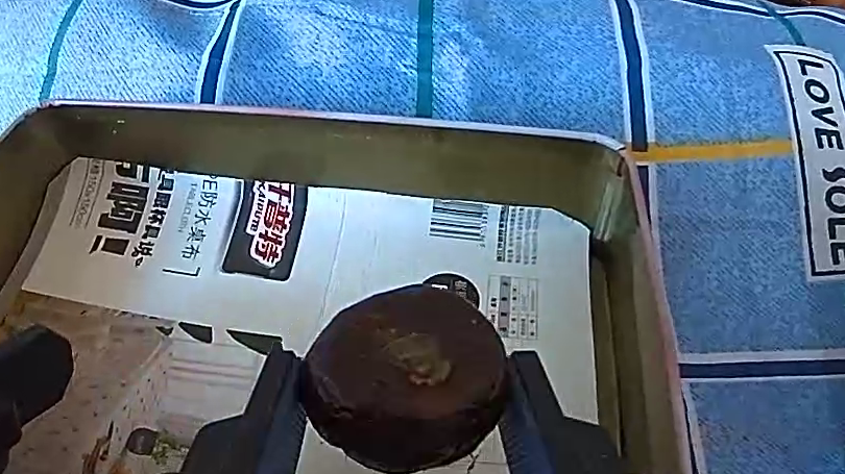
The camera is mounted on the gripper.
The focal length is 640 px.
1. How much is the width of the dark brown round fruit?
3.6 cm
